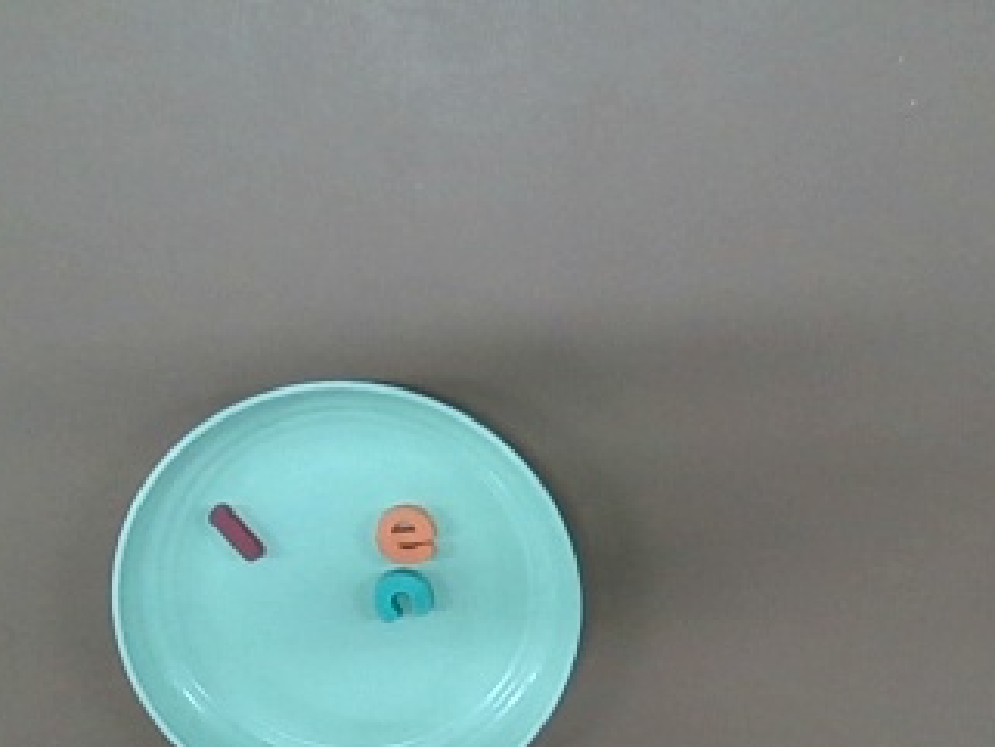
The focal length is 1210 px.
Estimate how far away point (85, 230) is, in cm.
48.6
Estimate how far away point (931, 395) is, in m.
0.52
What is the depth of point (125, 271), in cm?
49.1
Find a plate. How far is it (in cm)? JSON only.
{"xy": [320, 705], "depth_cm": 53.8}
